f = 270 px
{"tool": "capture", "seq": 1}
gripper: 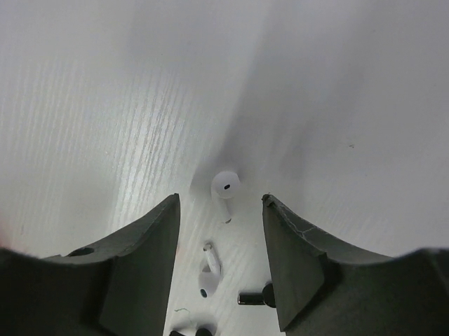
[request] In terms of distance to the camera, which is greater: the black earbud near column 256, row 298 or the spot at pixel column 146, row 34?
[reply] The black earbud near column 256, row 298.
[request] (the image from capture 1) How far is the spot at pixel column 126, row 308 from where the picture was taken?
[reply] 6.8 centimeters.
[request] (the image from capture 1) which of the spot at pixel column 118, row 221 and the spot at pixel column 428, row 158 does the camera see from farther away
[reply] The spot at pixel column 118, row 221.
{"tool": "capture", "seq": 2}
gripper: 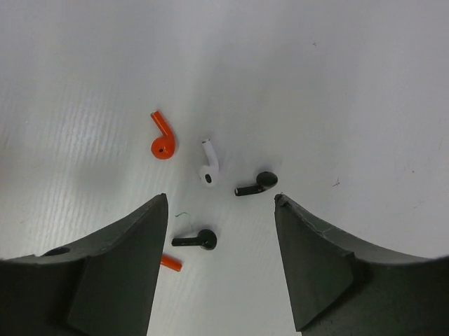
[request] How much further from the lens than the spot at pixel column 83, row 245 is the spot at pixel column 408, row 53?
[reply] 13.2 centimeters.
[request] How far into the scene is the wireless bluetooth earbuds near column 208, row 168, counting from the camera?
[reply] 19.8 centimeters.
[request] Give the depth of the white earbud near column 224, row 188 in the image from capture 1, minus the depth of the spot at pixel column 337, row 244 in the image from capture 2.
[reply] 8.4 centimeters.
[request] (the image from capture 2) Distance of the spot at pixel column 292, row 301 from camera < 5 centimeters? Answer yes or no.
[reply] No.
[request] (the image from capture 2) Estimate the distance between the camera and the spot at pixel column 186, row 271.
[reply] 21.0 centimeters.
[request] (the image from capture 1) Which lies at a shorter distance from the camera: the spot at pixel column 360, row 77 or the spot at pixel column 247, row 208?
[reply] The spot at pixel column 360, row 77.
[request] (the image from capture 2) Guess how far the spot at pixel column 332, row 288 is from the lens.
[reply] 7.1 centimeters.
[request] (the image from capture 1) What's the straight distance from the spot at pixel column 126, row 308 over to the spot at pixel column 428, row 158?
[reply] 16.7 centimeters.
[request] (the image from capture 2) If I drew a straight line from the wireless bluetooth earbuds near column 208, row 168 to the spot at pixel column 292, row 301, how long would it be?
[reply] 10.9 centimeters.
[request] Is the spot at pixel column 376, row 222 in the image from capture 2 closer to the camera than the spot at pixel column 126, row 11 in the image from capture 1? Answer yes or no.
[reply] No.
